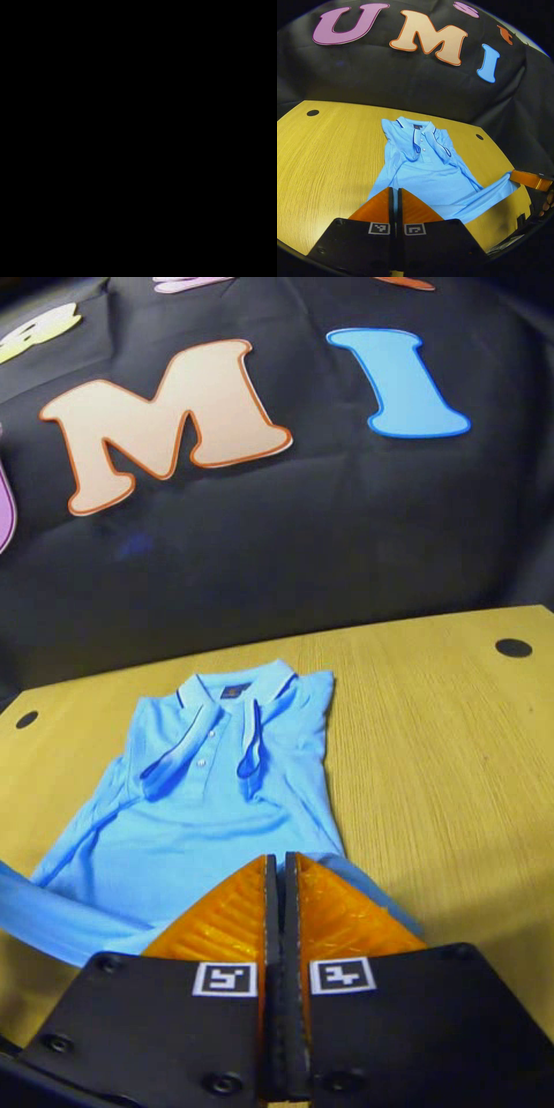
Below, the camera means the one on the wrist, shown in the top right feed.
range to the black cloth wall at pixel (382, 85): 0.463 m
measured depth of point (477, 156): 0.449 m
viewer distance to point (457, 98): 0.593 m
